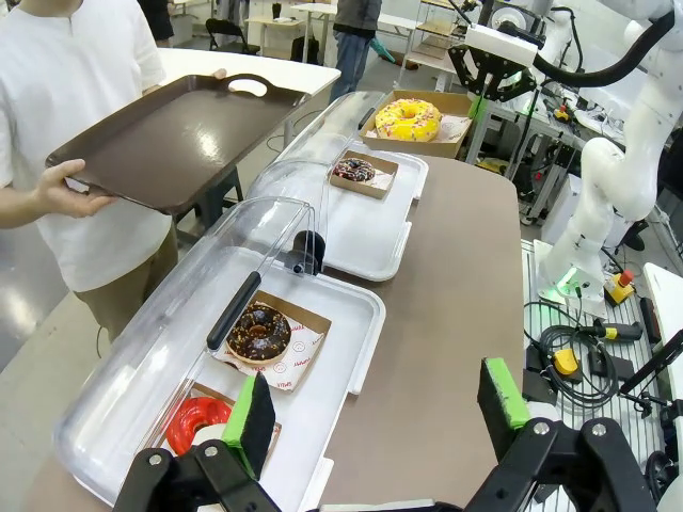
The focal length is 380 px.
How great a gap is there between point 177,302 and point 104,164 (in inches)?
8.77

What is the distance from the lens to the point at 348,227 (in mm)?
707

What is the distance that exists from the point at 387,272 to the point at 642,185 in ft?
1.76

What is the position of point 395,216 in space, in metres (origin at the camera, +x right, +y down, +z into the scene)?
(0.092, -0.117, 0.755)

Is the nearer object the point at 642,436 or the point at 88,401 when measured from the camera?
the point at 88,401

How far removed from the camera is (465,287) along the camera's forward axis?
65.2 centimetres

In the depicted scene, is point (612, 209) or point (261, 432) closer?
point (261, 432)

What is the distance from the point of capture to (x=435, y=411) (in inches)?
19.02

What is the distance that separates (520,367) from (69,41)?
0.83 metres

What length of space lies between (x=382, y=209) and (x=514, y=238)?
0.30 metres

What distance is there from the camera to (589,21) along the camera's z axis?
7.457 feet

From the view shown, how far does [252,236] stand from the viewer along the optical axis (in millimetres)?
635

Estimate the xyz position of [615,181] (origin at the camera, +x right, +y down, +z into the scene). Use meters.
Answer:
(0.535, -0.187, 0.631)

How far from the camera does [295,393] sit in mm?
468

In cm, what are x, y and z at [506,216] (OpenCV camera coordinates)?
(36.2, -13.6, 83.2)

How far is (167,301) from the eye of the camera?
0.51 m

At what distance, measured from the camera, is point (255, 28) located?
2987mm

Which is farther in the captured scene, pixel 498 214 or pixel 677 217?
pixel 677 217

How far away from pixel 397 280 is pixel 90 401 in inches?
19.63

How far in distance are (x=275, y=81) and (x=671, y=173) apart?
2.01 meters

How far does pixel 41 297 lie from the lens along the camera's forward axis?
54.41 inches

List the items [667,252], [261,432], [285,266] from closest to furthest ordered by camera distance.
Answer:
[261,432], [285,266], [667,252]

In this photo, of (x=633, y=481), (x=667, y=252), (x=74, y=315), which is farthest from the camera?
(x=667, y=252)
